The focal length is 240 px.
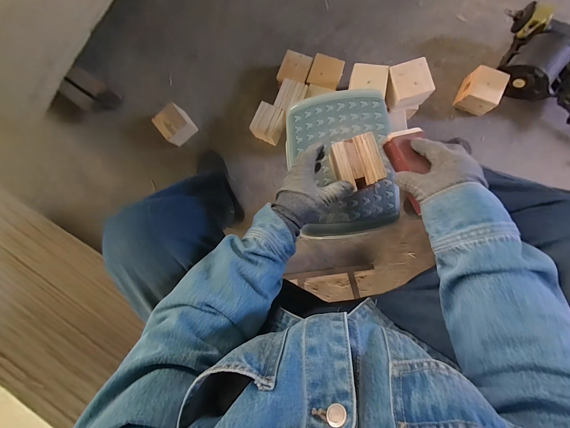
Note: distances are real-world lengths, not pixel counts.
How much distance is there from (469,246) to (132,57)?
4.023 feet

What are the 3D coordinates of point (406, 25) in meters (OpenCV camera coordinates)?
(0.406, -0.633, 0.814)

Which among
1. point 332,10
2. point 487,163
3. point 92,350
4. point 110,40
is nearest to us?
point 92,350

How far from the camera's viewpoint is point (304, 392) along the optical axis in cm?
20.9

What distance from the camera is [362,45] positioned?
2.758 ft

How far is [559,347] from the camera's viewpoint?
0.244 metres

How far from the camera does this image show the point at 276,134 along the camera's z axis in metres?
0.786

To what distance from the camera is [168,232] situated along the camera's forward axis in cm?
36.6

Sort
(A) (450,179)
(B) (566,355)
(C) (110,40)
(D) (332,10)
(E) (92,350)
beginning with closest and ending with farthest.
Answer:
(B) (566,355) → (A) (450,179) → (E) (92,350) → (D) (332,10) → (C) (110,40)

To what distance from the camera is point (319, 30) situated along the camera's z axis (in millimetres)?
857

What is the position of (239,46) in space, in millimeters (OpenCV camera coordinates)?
(-169, -615, 894)

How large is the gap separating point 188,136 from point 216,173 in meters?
0.277

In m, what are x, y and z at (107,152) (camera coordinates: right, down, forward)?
(-0.774, -0.268, 1.057)

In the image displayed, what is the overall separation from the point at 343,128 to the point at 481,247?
34.1 cm

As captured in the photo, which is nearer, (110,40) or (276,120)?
(276,120)

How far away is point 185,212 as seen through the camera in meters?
0.416

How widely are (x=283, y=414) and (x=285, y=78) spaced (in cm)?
81.3

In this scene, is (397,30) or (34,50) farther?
(34,50)

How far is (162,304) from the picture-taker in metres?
0.317

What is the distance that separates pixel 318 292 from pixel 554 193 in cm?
61.9

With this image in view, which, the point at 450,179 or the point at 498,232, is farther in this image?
the point at 450,179

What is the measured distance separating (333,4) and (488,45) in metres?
0.518

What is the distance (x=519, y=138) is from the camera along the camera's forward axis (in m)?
0.757
